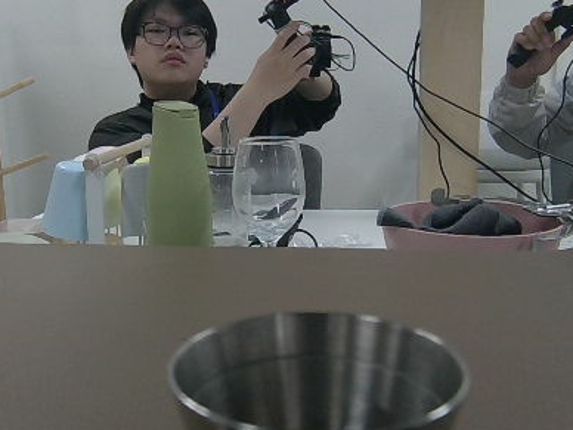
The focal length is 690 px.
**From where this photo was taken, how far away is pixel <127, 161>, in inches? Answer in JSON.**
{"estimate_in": 36.5}

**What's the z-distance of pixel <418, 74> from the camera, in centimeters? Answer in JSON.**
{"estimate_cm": 120.5}

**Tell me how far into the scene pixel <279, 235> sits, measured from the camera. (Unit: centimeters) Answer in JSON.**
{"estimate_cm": 72.5}

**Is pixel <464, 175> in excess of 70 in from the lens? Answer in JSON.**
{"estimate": false}

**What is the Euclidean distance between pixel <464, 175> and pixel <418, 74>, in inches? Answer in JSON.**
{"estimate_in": 7.5}

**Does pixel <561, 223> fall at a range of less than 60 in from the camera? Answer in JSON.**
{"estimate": true}

